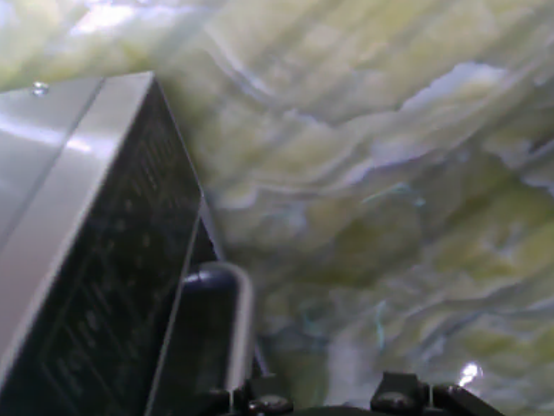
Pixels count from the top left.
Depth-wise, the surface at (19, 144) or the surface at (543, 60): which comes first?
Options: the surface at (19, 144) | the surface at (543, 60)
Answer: the surface at (19, 144)
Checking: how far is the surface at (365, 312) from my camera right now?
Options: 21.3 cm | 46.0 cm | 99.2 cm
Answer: 46.0 cm
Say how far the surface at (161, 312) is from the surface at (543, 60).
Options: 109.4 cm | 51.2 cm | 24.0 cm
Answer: 24.0 cm
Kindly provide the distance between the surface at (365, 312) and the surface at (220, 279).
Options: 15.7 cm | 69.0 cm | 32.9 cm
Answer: 15.7 cm
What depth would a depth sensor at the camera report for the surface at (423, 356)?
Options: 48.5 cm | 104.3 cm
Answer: 48.5 cm
